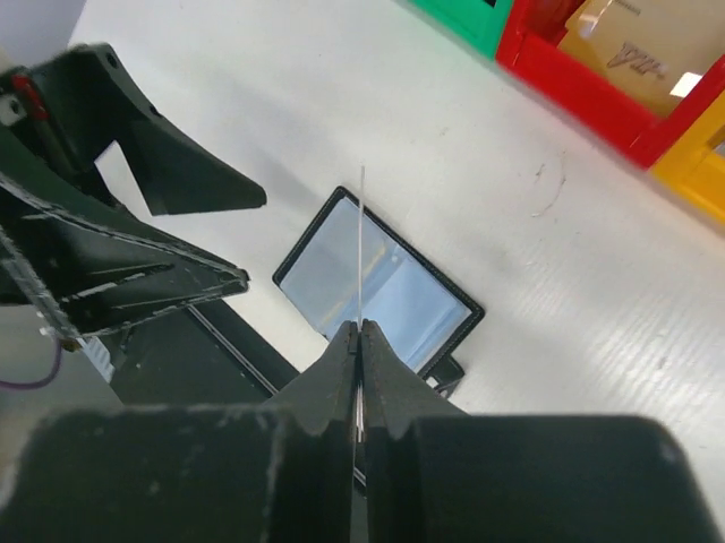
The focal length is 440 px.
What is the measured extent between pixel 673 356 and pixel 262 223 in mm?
326

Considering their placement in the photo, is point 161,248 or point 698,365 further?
point 698,365

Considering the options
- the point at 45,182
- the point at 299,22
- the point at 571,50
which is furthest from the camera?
the point at 299,22

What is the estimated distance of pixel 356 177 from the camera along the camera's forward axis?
14.30 inches

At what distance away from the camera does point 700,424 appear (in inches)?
10.00

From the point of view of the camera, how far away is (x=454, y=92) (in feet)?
1.089

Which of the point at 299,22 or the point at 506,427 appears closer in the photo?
the point at 506,427

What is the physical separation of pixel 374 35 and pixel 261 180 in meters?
0.158

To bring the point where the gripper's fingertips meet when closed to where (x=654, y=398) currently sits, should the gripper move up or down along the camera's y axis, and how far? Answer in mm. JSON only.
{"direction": "down", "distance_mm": 56}

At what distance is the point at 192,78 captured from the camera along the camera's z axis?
454 millimetres

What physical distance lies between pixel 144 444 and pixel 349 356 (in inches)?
3.04

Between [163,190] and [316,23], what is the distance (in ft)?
0.734

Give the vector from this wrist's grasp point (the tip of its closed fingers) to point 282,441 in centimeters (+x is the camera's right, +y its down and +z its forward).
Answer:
(-0.5, -0.5, -11.6)

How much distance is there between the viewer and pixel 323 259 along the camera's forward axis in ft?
1.203

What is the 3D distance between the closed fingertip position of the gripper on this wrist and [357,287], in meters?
0.197

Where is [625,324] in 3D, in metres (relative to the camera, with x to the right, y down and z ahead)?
(0.164, 0.029, 0.274)

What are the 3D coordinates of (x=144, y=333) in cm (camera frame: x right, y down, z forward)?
(-22.6, 5.7, 45.3)

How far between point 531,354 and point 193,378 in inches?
12.11

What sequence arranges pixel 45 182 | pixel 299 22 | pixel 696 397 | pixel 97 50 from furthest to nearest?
1. pixel 299 22
2. pixel 696 397
3. pixel 97 50
4. pixel 45 182

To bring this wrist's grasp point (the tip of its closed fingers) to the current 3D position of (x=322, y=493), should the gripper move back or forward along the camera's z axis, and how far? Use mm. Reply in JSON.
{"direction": "back", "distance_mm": 97}

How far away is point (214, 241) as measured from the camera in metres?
0.426

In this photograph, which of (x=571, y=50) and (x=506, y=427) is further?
(x=571, y=50)

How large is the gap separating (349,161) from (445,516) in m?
0.356

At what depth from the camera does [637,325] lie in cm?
27.1

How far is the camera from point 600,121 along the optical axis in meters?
0.257

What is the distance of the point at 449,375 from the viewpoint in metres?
0.315

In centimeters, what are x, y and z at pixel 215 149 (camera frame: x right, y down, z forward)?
(-14.6, -12.6, 43.3)
